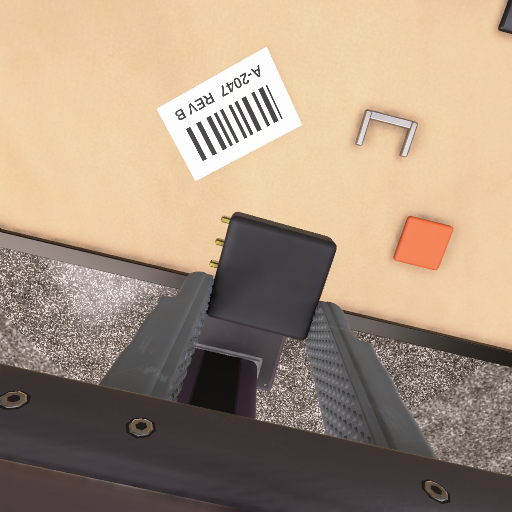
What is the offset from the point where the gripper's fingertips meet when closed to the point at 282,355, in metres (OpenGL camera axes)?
(0.108, -0.387, -1.431)

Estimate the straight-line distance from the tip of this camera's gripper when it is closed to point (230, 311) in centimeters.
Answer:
1.4

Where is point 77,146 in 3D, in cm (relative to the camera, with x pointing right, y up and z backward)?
(-29.9, 18.4, -65.3)

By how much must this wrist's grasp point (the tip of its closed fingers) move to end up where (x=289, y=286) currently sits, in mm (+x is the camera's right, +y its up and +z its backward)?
(13, 12, 6)

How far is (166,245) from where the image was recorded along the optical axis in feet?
2.28

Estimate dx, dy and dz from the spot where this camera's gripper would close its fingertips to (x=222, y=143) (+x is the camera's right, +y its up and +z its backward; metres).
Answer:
(-0.058, 0.212, -0.461)

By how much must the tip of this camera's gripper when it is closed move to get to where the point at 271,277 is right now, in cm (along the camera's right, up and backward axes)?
(0.5, 1.6, 0.7)

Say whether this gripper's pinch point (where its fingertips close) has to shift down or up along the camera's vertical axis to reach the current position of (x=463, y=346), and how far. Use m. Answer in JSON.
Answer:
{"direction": "down", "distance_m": 0.141}

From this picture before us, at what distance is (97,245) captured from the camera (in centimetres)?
69.8

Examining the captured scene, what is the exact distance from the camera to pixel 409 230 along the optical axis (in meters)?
0.66

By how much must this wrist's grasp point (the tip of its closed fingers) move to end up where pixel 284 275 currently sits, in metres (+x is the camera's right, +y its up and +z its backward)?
(0.011, 0.017, 0.008)

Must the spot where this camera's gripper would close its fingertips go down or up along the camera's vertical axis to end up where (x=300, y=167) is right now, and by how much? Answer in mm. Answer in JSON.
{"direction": "up", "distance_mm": 174}

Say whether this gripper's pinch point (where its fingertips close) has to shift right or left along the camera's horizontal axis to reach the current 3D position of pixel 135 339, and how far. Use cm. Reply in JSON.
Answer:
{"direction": "left", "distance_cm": 3.6}

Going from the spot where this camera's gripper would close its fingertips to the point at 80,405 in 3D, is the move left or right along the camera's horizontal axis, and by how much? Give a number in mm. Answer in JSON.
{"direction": "left", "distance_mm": 32}

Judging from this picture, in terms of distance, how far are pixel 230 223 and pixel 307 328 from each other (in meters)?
0.06

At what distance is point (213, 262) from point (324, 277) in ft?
0.19

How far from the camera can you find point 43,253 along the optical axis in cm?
68.9

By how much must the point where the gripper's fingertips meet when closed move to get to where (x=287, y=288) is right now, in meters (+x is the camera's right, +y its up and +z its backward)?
(0.012, 0.011, 0.006)

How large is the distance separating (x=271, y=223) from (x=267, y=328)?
49 mm

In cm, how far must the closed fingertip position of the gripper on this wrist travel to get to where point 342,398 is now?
7.1
